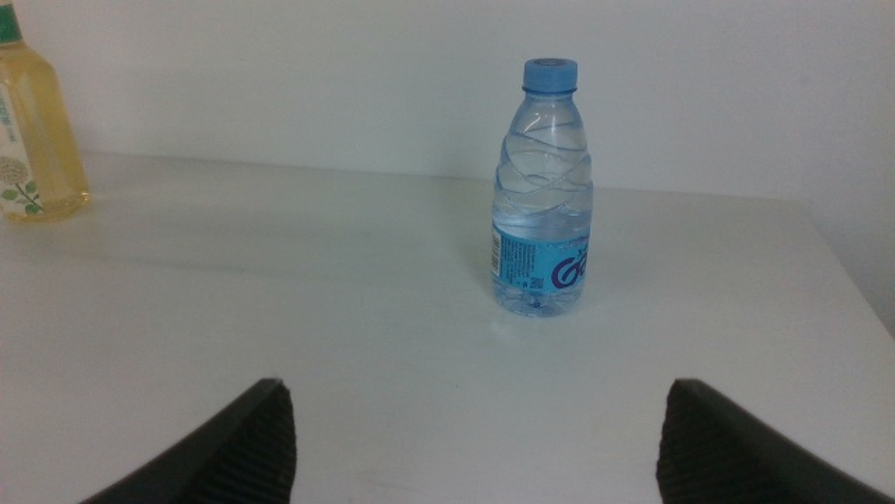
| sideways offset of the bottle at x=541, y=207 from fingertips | right by 0.050 meters |
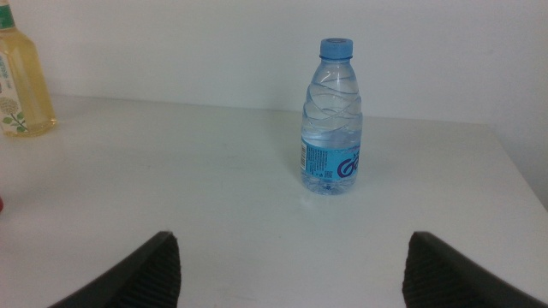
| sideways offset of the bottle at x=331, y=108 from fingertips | right by 0.049 meters |
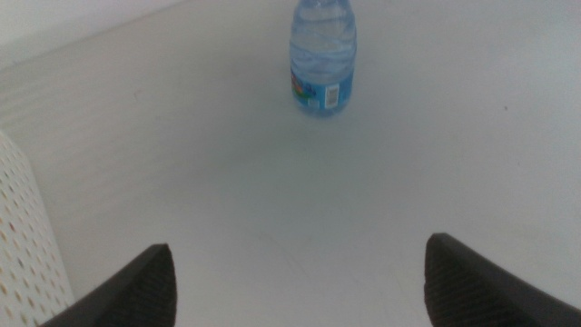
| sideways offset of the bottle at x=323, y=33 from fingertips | right by 0.025 meters |
